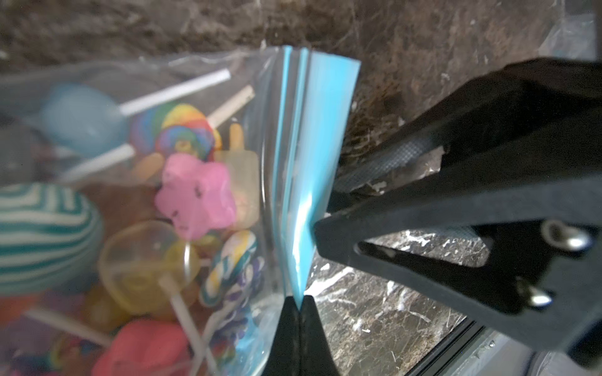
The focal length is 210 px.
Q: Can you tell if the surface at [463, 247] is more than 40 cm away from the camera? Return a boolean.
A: False
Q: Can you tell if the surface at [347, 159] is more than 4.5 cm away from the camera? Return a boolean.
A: True
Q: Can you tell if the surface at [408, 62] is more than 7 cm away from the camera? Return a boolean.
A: True
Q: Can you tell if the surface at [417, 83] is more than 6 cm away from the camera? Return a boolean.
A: True
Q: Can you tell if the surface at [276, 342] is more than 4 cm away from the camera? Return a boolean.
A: True
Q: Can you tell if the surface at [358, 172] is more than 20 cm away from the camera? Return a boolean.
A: False
